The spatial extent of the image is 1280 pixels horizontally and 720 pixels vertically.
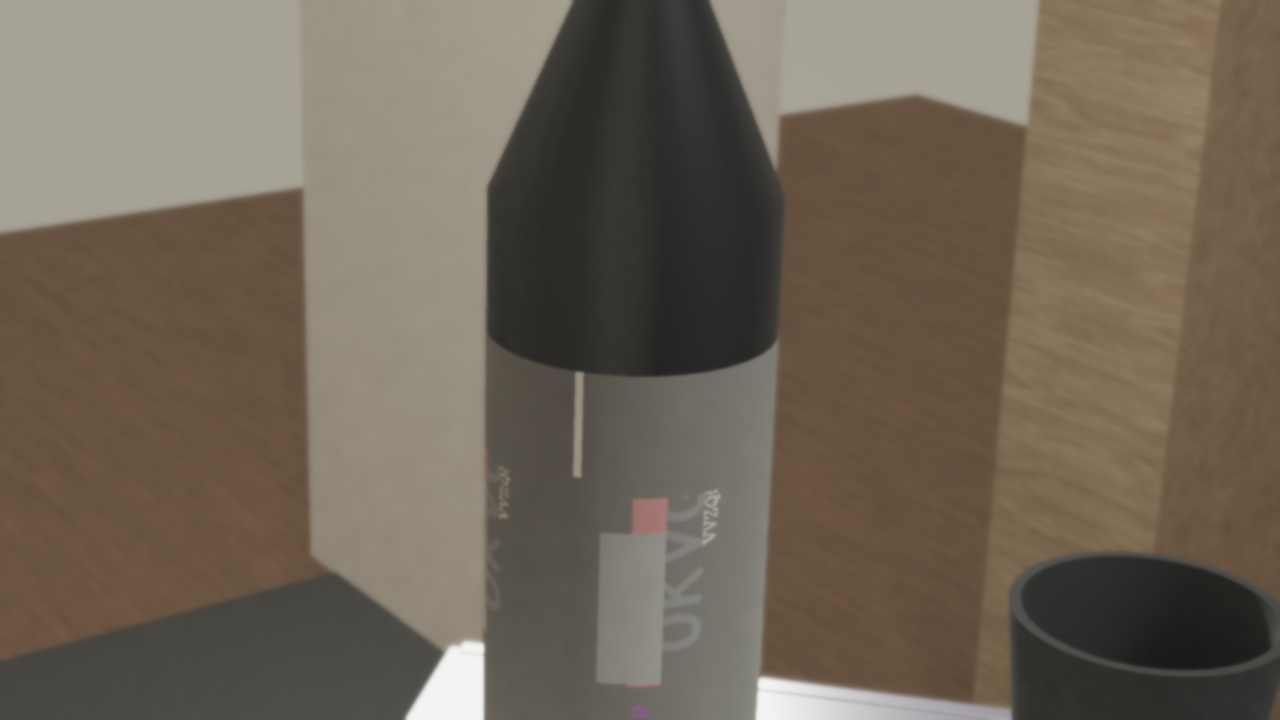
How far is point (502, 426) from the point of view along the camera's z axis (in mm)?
558

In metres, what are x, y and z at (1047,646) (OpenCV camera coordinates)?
(0.098, 0.069, 0.530)

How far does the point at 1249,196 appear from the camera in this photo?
2516 millimetres

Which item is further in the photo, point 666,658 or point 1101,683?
point 666,658

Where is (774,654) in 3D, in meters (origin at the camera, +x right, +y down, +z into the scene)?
(0.202, 0.441, 3.293)

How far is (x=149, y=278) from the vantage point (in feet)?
16.056

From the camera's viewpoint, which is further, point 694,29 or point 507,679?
point 507,679

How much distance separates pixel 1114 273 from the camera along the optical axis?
8.457 ft

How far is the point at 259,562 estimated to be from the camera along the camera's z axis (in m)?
3.537

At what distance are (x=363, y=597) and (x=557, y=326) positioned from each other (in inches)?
41.17

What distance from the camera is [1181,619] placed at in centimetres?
57.8

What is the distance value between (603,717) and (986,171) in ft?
18.211

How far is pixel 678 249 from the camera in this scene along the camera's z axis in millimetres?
525

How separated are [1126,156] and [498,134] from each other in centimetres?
82.3

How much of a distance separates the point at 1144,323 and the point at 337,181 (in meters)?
1.270

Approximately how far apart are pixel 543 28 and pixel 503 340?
2236 millimetres

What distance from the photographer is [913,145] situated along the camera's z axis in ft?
20.498

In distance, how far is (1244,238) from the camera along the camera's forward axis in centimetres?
253.4

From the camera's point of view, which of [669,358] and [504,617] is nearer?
[669,358]

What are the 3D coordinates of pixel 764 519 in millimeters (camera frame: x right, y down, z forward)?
(33, 42, 576)

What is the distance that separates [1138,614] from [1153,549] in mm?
2086
